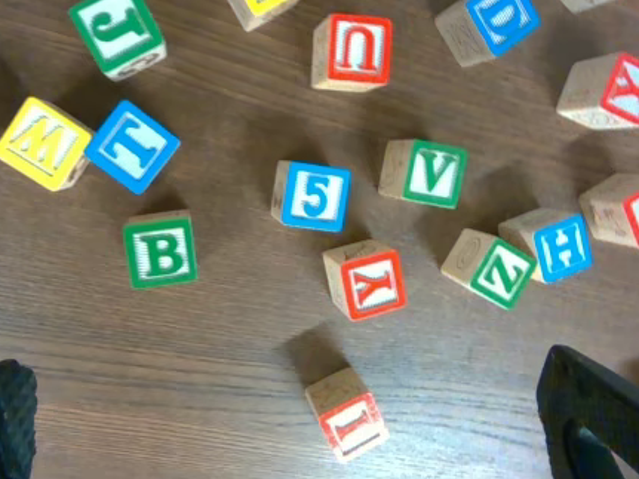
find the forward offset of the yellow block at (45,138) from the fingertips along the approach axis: 0.127 metres
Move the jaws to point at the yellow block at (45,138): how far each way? left: 0.096 metres and up: 0.011 metres
